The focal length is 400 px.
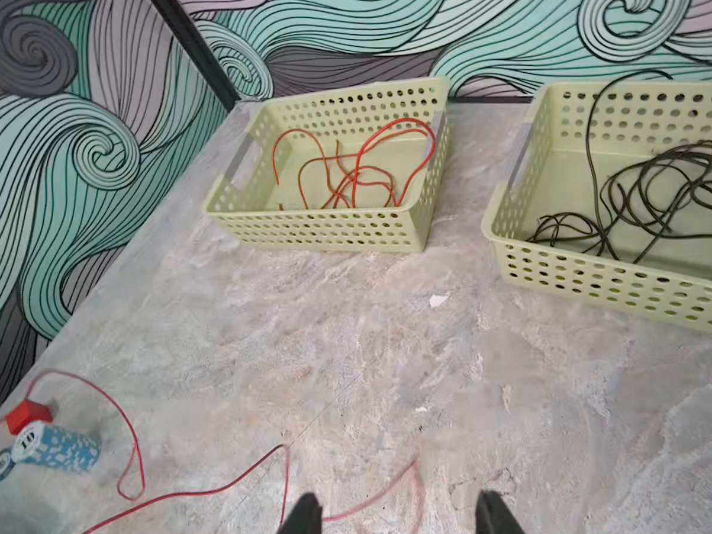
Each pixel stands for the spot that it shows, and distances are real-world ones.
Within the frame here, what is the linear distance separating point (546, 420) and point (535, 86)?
45.0 centimetres

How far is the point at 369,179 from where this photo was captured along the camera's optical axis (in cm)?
57.2

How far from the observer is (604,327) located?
34.4cm

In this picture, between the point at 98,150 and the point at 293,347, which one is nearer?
the point at 293,347

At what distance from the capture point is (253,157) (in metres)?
0.608

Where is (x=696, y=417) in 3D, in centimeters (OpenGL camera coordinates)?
(26.7, -11.0, -28.2)

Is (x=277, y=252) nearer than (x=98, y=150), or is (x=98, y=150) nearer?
(x=277, y=252)

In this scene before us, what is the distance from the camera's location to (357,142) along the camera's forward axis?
624mm

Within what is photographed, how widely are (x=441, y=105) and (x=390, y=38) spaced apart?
8.52 inches

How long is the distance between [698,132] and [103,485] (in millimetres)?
726

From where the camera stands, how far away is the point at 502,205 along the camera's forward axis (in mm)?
370

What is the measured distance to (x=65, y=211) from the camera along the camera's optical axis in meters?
0.698

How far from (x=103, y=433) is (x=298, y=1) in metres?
0.633

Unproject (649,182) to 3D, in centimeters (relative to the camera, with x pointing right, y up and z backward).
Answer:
(31.4, 8.4, -39.9)

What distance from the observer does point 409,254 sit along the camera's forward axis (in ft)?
1.567

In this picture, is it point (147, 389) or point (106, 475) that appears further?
point (147, 389)

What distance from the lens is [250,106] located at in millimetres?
822

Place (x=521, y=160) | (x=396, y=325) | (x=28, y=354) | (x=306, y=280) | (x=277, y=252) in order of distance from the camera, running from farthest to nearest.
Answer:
(x=28, y=354) → (x=277, y=252) → (x=306, y=280) → (x=396, y=325) → (x=521, y=160)

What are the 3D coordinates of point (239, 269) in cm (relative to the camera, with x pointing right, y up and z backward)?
(-15.8, -0.5, -57.7)

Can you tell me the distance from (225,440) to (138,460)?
4.38 inches

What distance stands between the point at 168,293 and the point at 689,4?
73.1 centimetres

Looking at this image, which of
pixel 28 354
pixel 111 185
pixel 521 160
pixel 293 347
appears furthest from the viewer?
pixel 111 185

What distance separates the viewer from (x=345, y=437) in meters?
0.387
